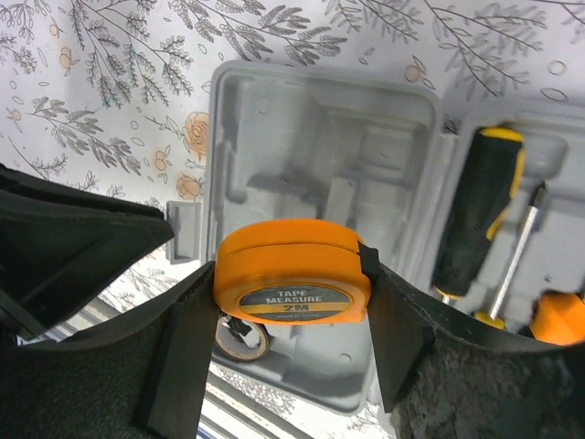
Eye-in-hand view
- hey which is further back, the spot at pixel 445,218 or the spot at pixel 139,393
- In this photo, of the spot at pixel 445,218 and the spot at pixel 139,393, the more distant one is the spot at pixel 445,218.
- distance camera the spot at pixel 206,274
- The distance from the camera to the spot at pixel 206,274 is 124 mm.
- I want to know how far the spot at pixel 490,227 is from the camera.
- Judging by eye, the spot at pixel 490,227 is 163 mm from the camera.
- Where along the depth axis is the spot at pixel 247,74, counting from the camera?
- Seen from the camera, the spot at pixel 247,74 lies at a depth of 190 mm.
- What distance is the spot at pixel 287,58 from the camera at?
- From the lens, the spot at pixel 287,58 is about 197 mm away.
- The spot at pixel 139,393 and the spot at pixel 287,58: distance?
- The 3D distance between the spot at pixel 139,393 and the spot at pixel 287,58 comes to 179 mm.
